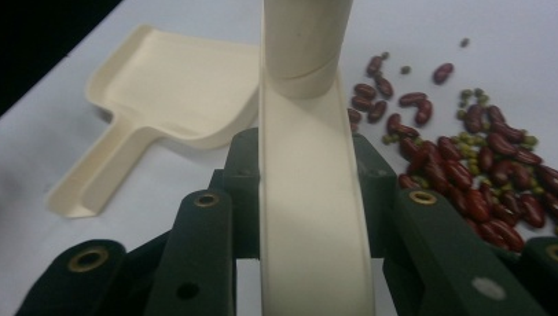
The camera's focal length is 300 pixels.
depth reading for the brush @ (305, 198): 77 mm.
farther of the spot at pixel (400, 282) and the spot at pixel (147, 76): The spot at pixel (147, 76).
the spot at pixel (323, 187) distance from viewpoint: 79 mm.
